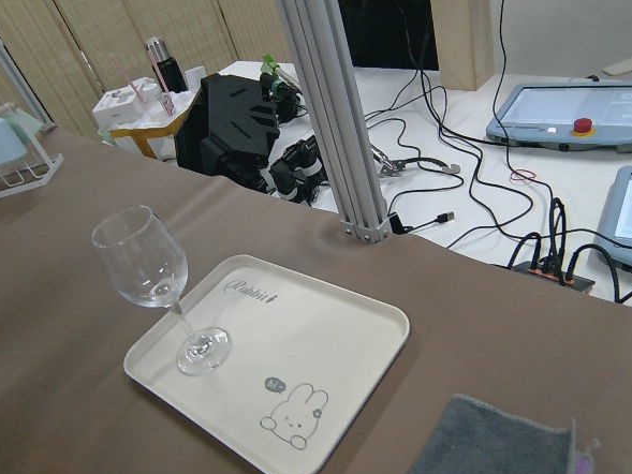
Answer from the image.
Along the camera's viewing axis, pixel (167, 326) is 65.4 cm out.
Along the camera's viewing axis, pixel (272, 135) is 106.9 cm out.
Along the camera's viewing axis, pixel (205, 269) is 73.2 cm out.
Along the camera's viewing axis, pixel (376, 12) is 142.1 cm out.
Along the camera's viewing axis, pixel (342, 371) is 52.6 cm out.
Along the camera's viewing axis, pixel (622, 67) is 129.3 cm out.
